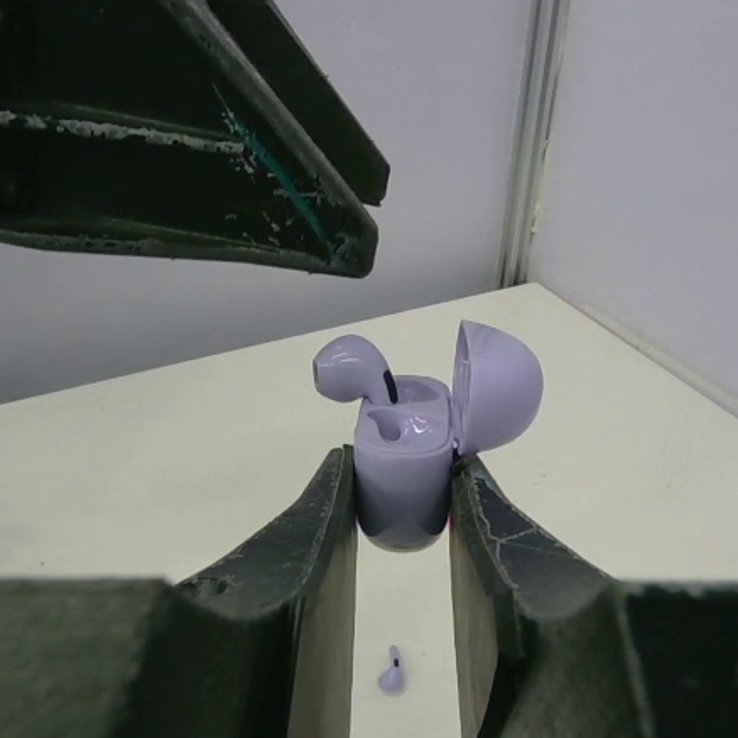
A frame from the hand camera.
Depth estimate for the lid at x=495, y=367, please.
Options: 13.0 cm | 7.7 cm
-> 13.0 cm
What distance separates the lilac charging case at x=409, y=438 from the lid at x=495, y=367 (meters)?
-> 0.022 m
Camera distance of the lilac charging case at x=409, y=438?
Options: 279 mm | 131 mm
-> 131 mm
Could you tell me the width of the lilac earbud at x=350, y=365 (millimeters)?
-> 17 mm
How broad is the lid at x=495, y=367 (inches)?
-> 0.7 in
